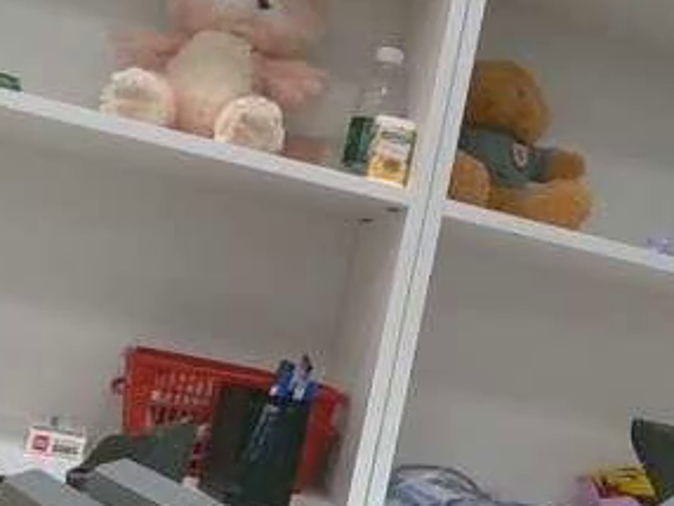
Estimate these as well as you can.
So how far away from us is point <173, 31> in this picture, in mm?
That's 1105 mm.
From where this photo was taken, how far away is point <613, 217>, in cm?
Depth: 128.5 cm.
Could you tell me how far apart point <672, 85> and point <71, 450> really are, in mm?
About 944 mm.
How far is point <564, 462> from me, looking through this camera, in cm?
It's roughly 125.0 cm from the lens.
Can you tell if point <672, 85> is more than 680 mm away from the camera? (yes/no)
Yes.
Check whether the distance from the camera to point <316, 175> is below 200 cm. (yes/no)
Yes.
